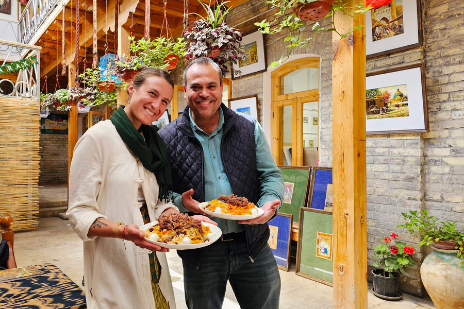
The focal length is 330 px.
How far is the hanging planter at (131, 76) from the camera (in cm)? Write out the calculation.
Endpoints: (139, 70), (127, 82)
True size ≈ 18.7 cm
Size in the image = √((139 - 127)² + (82 - 70)²) = 17 px
Depth = focal length × true size / size in the image = 330 × 18.7 / 17 = 363.0 cm
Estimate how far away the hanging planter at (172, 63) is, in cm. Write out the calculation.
Endpoints: (171, 54), (171, 70)
True size ≈ 17.3 cm
Size in the image = 70 - 54 = 16 px
Depth = focal length × true size / size in the image = 330 × 17.3 / 16 = 356.8 cm
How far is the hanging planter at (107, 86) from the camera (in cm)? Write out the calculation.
Endpoints: (97, 86), (115, 86)
True size ≈ 24.6 cm
Size in the image = 115 - 97 = 18 px
Depth = focal length × true size / size in the image = 330 × 24.6 / 18 = 451.0 cm
